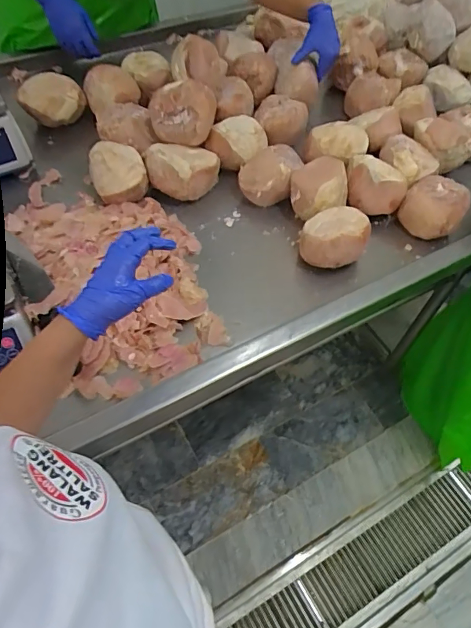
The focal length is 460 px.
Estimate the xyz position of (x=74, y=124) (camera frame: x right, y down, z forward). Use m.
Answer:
(-0.392, -0.463, 1.123)

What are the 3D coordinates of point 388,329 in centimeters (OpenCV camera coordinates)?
(60.6, 6.1, 182.2)

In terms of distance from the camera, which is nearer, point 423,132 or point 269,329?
point 269,329

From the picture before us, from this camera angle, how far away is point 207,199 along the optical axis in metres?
1.02

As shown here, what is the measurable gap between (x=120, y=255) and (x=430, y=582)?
1364 millimetres

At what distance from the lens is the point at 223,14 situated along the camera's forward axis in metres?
1.39

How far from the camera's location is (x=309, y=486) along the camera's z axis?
1.47m

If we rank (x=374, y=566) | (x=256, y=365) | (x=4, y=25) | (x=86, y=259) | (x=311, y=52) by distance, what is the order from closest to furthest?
(x=256, y=365) < (x=86, y=259) < (x=311, y=52) < (x=4, y=25) < (x=374, y=566)

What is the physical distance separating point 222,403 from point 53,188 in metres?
0.90

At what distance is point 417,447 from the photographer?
156.5cm

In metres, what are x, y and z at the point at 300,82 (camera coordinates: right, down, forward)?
(0.159, -0.566, 1.127)

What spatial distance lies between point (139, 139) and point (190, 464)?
3.259ft

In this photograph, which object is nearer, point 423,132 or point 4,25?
point 423,132

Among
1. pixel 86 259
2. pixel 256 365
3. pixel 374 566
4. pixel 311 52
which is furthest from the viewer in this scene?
pixel 374 566

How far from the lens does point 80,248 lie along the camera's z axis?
82.5 centimetres

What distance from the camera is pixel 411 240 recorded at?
93.8cm

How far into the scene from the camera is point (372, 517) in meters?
1.45

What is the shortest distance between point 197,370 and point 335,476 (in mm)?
980

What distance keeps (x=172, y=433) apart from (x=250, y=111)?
101.3 centimetres

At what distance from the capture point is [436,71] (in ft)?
3.99

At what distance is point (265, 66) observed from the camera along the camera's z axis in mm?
1145

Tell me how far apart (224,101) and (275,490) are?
3.697ft

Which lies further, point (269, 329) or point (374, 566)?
point (374, 566)
